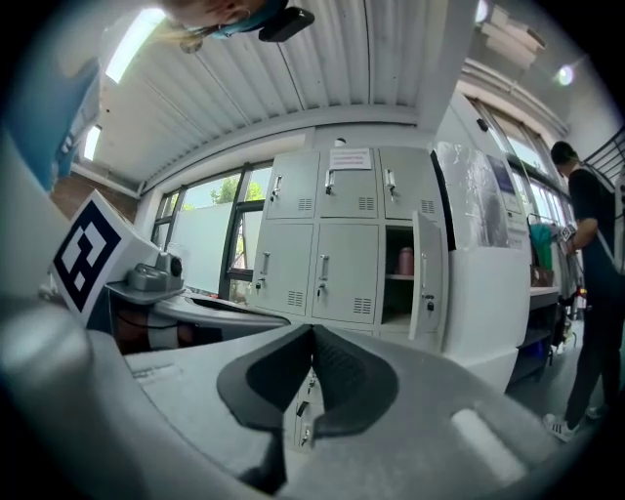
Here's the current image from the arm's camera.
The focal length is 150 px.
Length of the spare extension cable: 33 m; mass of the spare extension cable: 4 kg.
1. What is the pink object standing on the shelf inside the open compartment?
A bottle
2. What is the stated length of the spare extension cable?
33 m
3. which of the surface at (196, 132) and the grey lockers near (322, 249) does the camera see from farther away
Looks like the surface at (196, 132).
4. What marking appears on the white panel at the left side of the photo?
It bears a black and white square pattern resembling a fiducial marker.
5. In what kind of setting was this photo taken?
It was taken indoors, in a room with large windows and a ribbed white ceiling.
